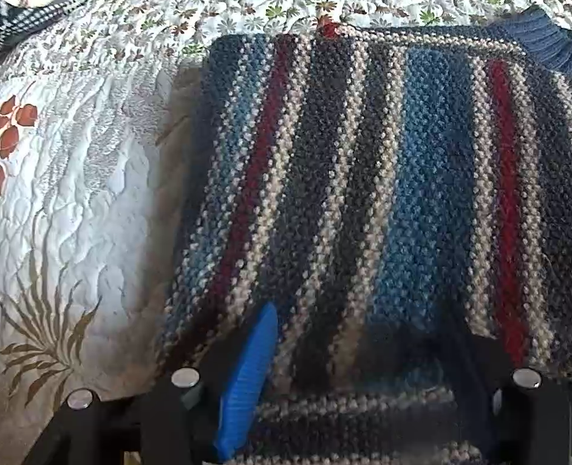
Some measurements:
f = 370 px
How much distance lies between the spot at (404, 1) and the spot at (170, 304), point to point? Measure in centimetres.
22.3 cm
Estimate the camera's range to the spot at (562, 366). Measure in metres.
0.102 m
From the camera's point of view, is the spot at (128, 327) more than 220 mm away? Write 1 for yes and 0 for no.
0
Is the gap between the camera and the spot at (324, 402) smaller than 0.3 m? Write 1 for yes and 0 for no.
1
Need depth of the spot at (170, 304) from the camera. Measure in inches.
5.6 in
